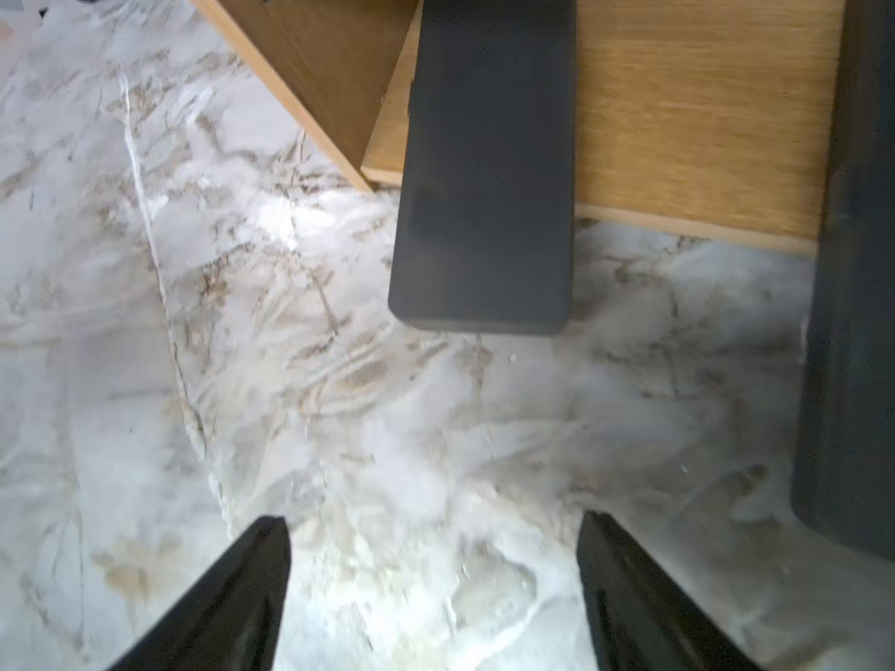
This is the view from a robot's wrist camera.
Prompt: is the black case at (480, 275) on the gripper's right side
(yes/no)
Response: yes

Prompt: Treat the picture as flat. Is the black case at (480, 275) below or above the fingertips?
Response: above

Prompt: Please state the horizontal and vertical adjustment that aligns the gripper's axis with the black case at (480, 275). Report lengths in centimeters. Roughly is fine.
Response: right: 2cm, up: 2cm

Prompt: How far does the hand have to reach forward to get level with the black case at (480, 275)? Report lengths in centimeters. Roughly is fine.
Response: 8cm

